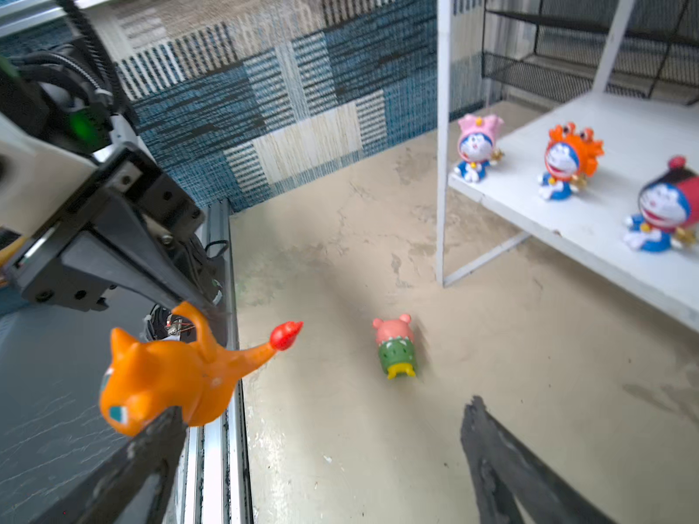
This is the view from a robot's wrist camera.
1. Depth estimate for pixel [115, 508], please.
6.1 cm.
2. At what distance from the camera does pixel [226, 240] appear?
58.2 cm.
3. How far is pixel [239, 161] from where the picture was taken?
67.8 cm.
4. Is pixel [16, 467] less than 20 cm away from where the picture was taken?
No.
